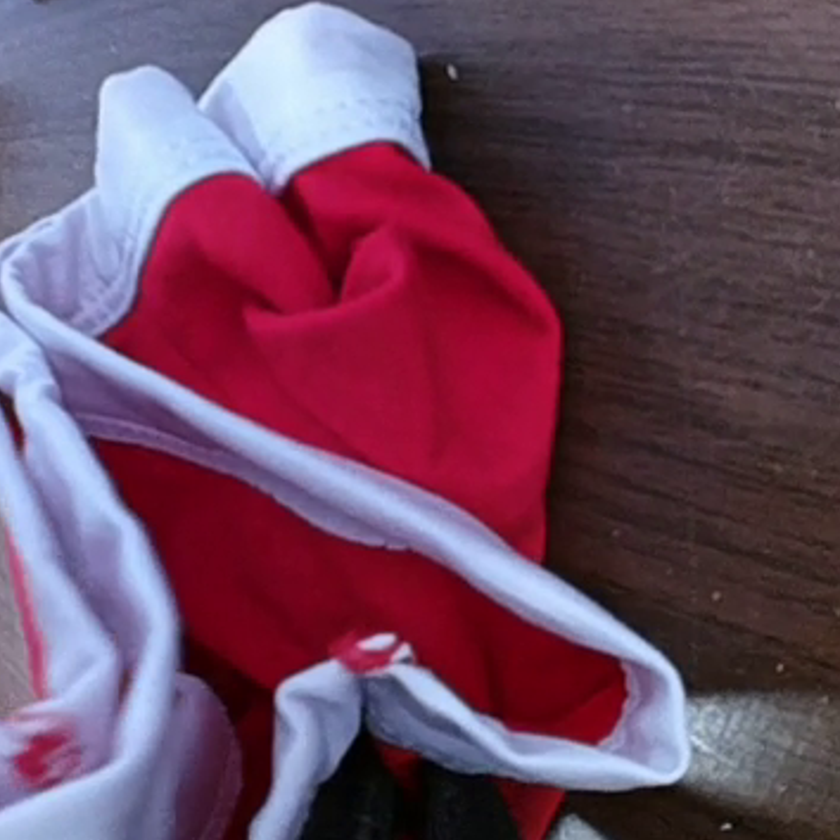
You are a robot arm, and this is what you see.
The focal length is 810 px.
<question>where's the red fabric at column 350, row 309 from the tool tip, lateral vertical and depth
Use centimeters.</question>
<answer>Shift 0.6 centimetres left, 5.6 centimetres up and 1.1 centimetres forward.</answer>
